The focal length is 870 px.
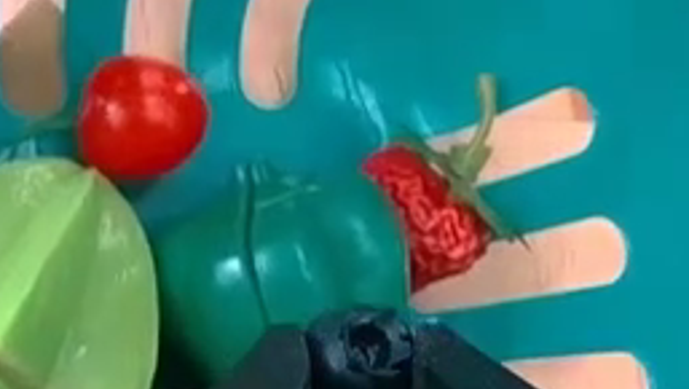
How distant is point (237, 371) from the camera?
9.0 centimetres

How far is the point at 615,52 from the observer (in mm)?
168

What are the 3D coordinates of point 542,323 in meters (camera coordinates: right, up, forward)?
(0.041, -0.027, 0.184)

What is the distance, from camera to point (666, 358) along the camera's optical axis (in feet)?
0.55

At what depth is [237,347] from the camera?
0.485ft

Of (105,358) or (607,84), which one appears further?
(607,84)

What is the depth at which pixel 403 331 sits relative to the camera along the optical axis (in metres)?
0.10

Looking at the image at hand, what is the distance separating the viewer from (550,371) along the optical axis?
0.18m

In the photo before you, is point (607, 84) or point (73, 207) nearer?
point (73, 207)

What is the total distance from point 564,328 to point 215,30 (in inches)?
3.79

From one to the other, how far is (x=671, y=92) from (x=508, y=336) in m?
0.06

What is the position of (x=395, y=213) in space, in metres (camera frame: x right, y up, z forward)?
(0.009, -0.004, 0.166)

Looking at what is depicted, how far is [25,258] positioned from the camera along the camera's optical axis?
13.3 centimetres

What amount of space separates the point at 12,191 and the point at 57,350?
30 mm

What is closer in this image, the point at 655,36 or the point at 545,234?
the point at 655,36

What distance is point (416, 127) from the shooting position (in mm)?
197
